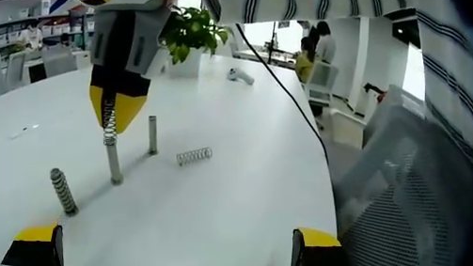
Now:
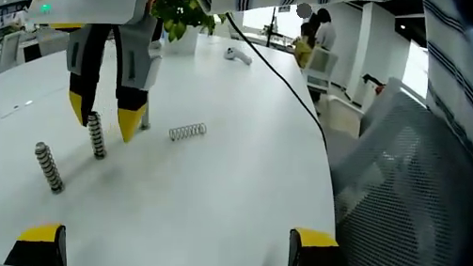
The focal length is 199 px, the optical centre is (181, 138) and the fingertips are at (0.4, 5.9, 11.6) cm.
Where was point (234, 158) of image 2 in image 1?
[239, 178]
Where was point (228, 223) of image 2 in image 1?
[233, 237]
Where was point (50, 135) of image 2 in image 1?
[64, 160]
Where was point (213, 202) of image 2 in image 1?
[219, 220]
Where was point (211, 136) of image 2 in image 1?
[217, 158]
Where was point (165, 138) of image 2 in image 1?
[173, 163]
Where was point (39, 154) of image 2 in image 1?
[54, 179]
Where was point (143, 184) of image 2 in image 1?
[152, 206]
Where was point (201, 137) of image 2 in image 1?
[207, 161]
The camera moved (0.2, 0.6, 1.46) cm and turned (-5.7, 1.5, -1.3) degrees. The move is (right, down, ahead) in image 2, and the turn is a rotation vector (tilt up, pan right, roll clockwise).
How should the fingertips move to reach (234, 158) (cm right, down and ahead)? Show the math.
Match in image 1: (239, 178)
Lens distortion: small
With the camera's turn undone = (239, 178) rotated by (5.7, -1.5, 1.3) degrees = (232, 159)
Parallax in x = 232 - 234 = -2 px, too small to triangulate
Depth by eye ≈ 24.7 cm
Right of the camera ≈ 6.8 cm
Down from the camera ≈ 2.5 cm
Offset = (right, down, depth) - fingertips = (6.8, 2.5, 24.7) - (0.4, 5.9, 11.6) = (6.4, -3.4, 13.1) cm
Would the fingertips close on that exact spot? no
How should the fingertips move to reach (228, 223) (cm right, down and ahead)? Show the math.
Match in image 1: (233, 237)
Lens distortion: too large to triangulate
Depth by eye ≈ 16.7 cm
Right of the camera ≈ 4.3 cm
Down from the camera ≈ 7.8 cm
Offset = (right, down, depth) - fingertips = (4.3, 7.8, 16.7) - (0.4, 5.9, 11.6) = (3.9, 1.9, 5.1) cm
Would the fingertips close on that exact spot? no
